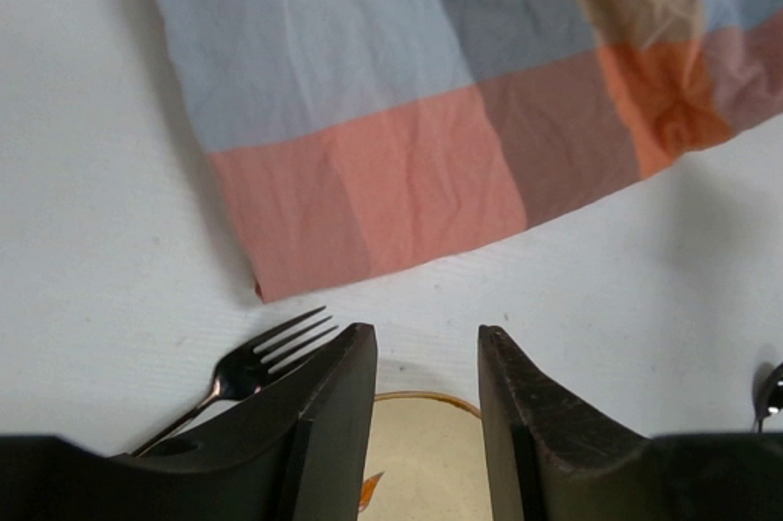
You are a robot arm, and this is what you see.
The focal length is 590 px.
Is the separation between the cloth @ (420,77) and the tool tip below 12 cm?
[A] No
[B] Yes
Answer: A
Is the separation between the dark fork @ (255,365) and the tool tip below 30 cm?
[A] No
[B] Yes
Answer: B
